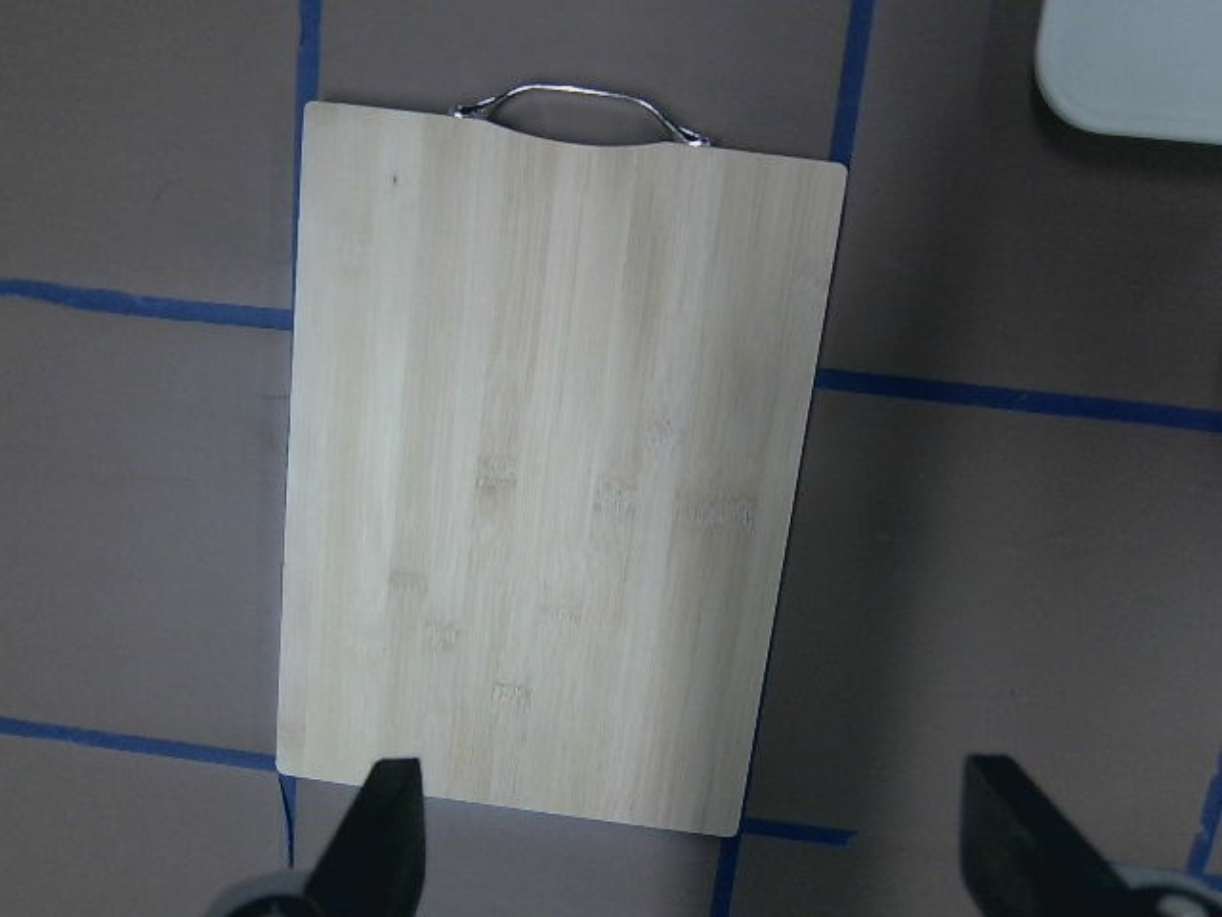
How broad is the light wooden cutting board (cm)? Round it. Return JSON.
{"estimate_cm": 24}

